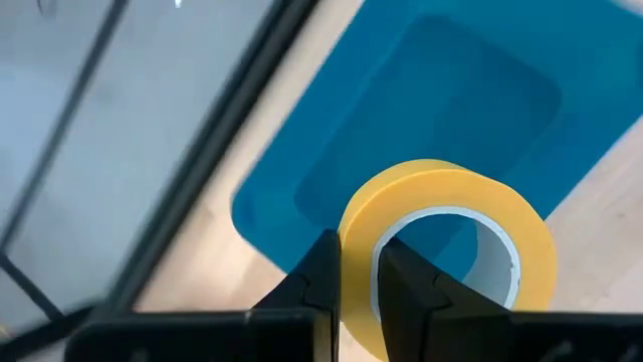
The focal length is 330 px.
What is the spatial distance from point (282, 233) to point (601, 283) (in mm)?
196

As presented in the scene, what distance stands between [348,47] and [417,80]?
0.052m

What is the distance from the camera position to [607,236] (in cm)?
18.9

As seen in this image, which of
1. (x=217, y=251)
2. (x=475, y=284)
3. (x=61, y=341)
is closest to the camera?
(x=475, y=284)

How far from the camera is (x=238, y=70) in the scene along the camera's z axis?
0.229m

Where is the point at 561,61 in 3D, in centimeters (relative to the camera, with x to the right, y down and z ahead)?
(13.1, -6.8, 17.7)

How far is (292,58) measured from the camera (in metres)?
0.234

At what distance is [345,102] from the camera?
0.226 metres

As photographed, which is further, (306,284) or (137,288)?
(137,288)

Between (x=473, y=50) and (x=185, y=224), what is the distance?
0.245 metres

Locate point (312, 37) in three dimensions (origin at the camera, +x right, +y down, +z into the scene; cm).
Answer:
(-0.8, -10.4, 22.9)

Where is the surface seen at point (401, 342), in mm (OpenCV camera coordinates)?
(18, 37, 75)

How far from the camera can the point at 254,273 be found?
9.83 inches

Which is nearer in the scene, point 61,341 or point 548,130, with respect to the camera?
point 548,130

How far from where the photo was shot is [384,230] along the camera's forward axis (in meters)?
0.092

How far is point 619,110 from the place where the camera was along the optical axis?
18.2cm

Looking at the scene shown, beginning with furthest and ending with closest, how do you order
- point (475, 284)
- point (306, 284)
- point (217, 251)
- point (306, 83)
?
point (217, 251)
point (306, 83)
point (475, 284)
point (306, 284)

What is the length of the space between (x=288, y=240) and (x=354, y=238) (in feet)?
0.429

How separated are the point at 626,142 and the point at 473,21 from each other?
11.2 cm

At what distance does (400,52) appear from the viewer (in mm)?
216

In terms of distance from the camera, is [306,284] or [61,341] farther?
[61,341]

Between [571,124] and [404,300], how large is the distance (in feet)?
0.604

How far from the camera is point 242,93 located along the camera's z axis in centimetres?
23.1
